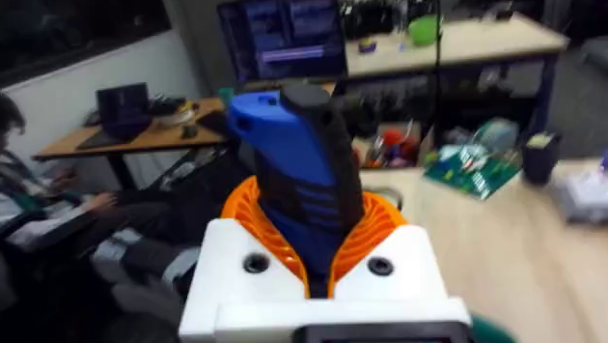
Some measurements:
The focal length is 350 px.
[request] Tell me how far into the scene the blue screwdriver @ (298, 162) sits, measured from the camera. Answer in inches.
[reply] Approx. 6.2in.
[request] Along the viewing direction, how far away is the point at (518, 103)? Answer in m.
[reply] Approx. 1.819m.
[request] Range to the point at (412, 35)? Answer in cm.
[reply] Approx. 233.6cm.
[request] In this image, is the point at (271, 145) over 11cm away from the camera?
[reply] Yes.
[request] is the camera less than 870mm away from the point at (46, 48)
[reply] No.
